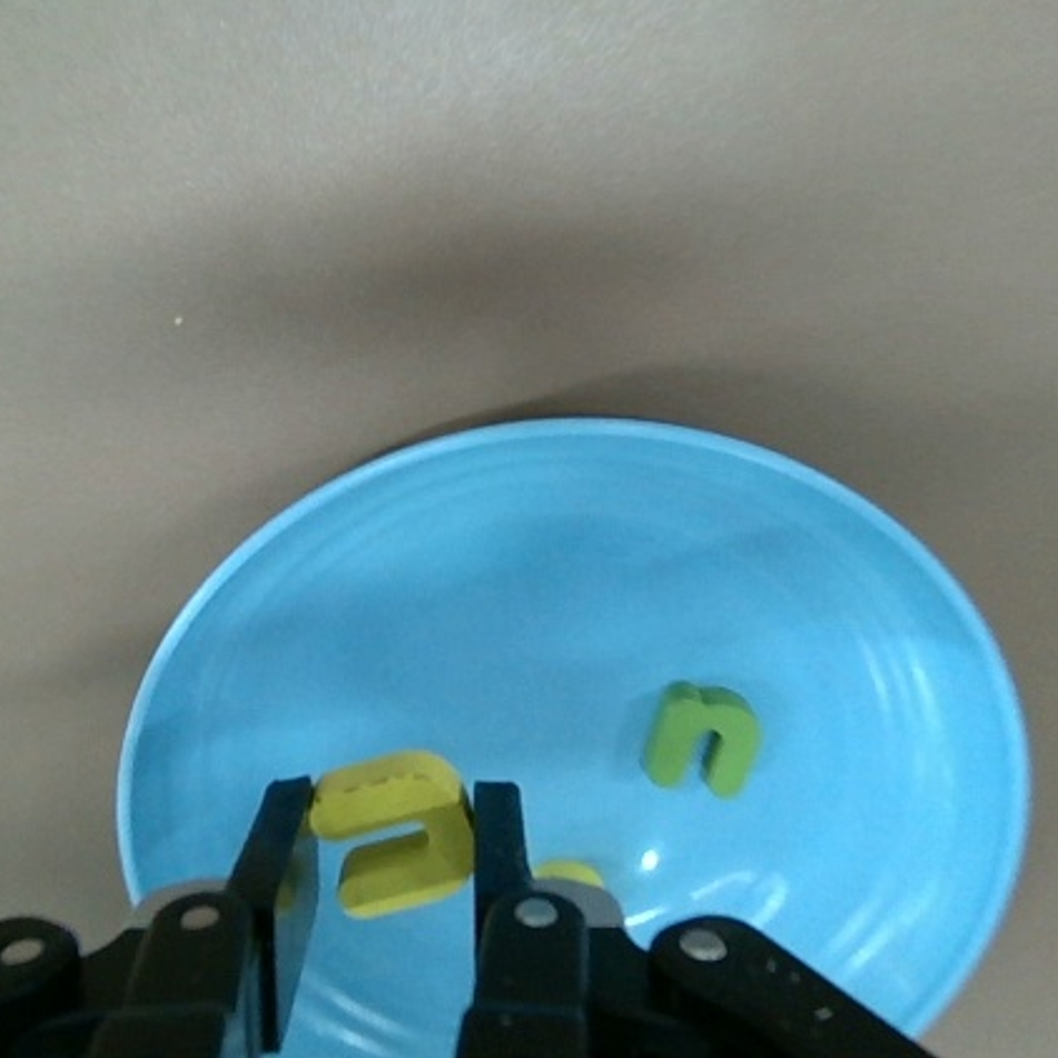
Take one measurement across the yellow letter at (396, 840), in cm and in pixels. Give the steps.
Real size ≈ 2.4 cm
Edges: (370, 761), (419, 906)
Size in the image = √((419 - 370)² + (906 - 761)²) = 153 px
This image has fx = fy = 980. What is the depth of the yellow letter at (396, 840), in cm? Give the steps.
Depth = focal length · real size / size in the image = 980 · 2.4 / 153 = 15.4 cm
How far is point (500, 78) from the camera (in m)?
0.182
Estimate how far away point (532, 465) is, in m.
0.195
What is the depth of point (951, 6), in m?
0.178
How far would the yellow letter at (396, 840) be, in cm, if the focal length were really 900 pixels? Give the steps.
Depth = focal length · real size / size in the image = 900 · 2.4 / 153 = 14.1 cm
